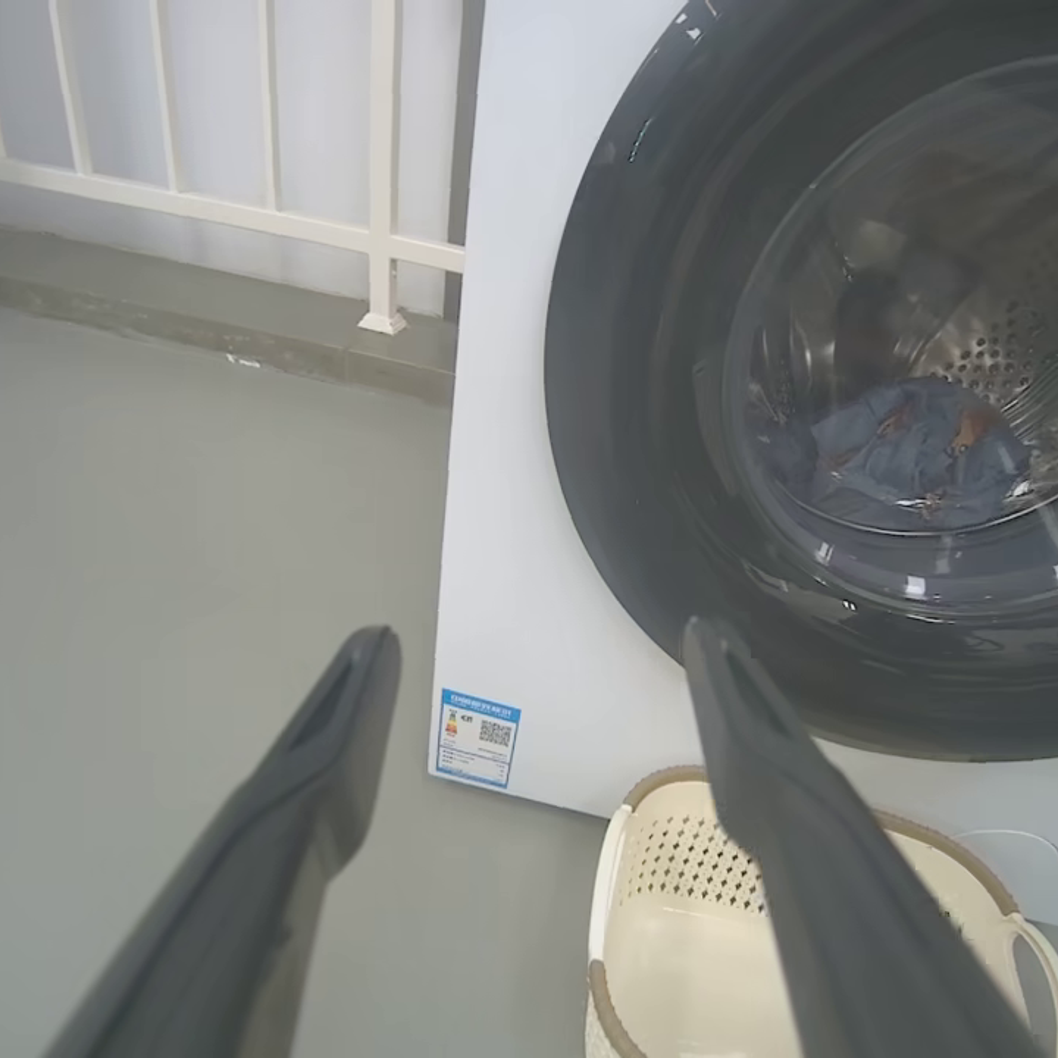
Not the length, the width: how wide is the blue label sticker? Give it in m.
Answer: 0.063 m
Is the washing machine or the white railing the nearer one?
Answer: the washing machine
